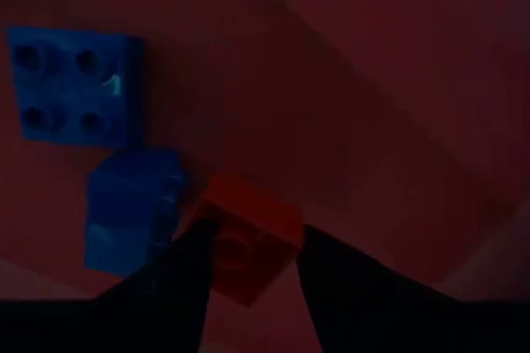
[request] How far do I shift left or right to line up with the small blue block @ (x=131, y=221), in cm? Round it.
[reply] Best guess: 4 cm to the left.
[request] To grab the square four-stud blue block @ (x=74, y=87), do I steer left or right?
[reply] That's left.
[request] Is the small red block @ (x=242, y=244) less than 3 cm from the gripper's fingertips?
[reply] yes
